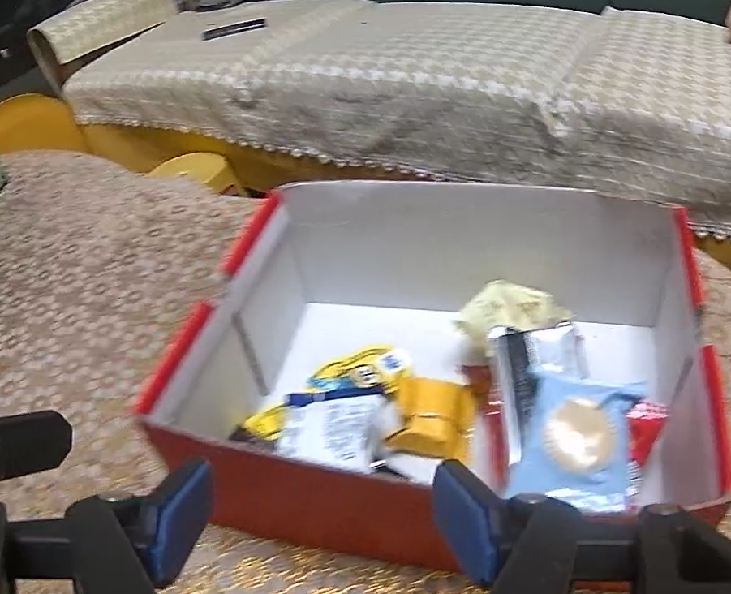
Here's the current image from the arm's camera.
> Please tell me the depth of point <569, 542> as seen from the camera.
3.2 in
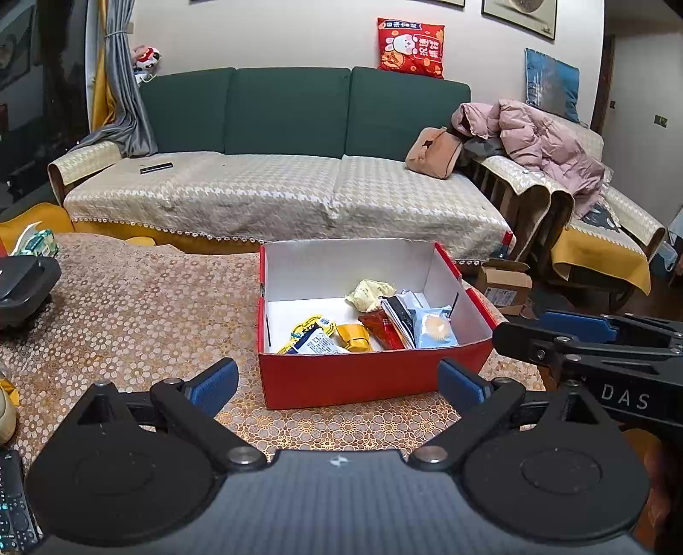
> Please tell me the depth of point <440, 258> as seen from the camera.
18.9 in
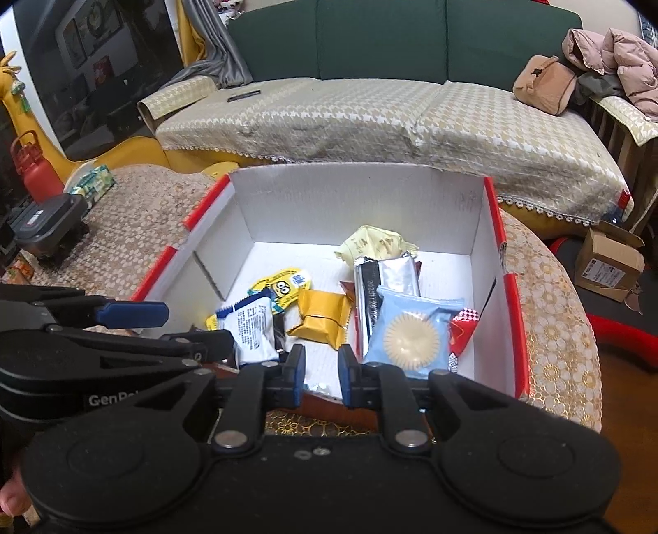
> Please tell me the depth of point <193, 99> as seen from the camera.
53.8 in
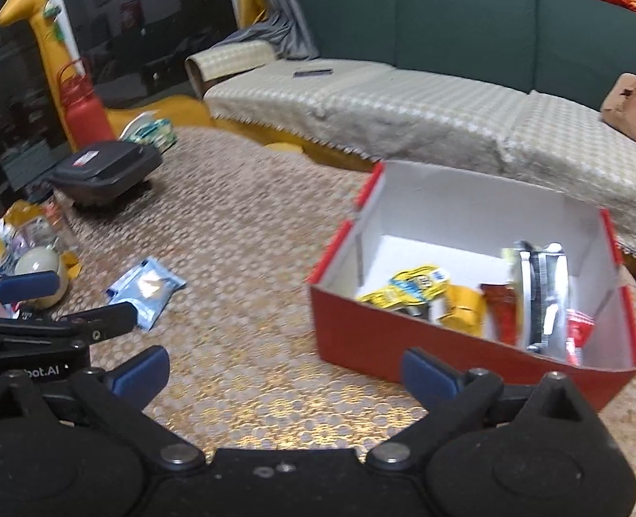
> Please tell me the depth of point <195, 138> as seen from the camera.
32.6 in
